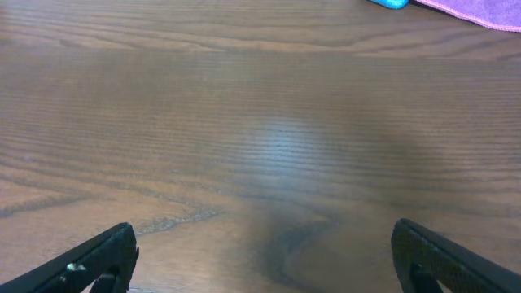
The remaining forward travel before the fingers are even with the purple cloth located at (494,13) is 0.253 m.
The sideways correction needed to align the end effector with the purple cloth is 0.258 m right.
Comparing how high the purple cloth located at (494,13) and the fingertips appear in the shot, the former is higher.
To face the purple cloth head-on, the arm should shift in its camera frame up.
